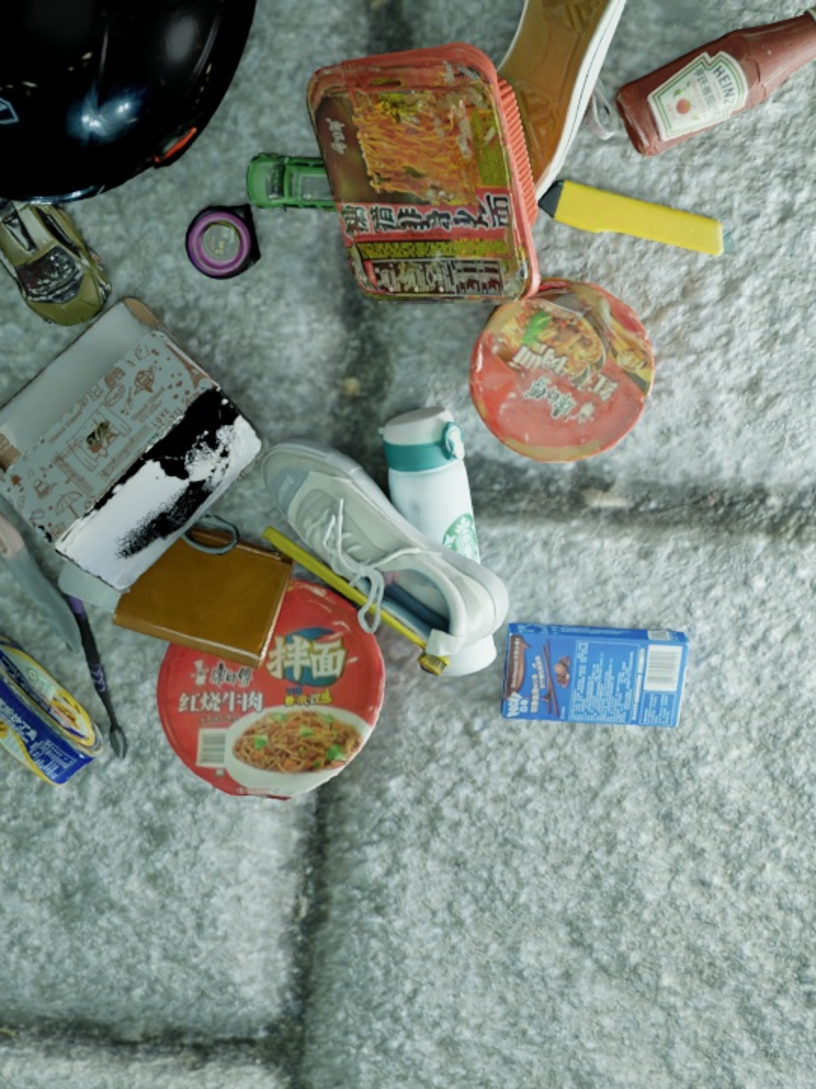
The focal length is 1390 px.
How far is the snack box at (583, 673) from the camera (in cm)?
122.1
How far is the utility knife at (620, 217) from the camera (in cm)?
108.5
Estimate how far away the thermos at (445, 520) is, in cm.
115.7
